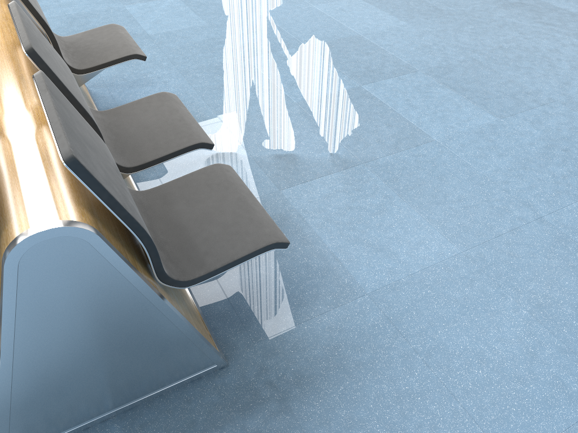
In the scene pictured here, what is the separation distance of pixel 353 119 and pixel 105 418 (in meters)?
1.76

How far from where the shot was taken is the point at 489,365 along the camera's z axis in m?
1.73

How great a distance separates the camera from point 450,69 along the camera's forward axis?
3.49 metres

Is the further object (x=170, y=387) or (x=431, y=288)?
(x=431, y=288)

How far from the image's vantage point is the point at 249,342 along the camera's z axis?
1.79 metres

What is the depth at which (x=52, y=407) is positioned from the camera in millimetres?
1423

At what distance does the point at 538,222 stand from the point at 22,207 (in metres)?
2.09

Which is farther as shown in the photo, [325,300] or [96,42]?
[96,42]

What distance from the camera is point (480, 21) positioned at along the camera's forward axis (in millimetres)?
4192

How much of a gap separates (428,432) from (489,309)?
1.92ft

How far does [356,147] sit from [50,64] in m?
1.60

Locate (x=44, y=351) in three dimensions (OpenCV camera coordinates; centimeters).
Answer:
(-62, 35, 128)

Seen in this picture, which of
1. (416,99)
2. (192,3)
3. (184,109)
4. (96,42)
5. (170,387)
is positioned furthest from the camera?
(192,3)

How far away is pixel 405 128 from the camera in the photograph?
2899 millimetres

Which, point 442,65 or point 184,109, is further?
point 442,65

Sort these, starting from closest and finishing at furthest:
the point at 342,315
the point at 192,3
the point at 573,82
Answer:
the point at 342,315 < the point at 573,82 < the point at 192,3

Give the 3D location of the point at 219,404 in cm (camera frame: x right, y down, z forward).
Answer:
(-22, 61, 161)

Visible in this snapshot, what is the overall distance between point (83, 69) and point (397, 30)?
253 centimetres

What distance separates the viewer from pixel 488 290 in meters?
1.98

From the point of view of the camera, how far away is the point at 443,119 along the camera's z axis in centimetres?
298

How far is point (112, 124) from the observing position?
7.10 ft

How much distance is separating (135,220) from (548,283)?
1637 mm

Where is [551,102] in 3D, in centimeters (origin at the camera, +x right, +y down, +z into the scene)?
(165, -71, 315)
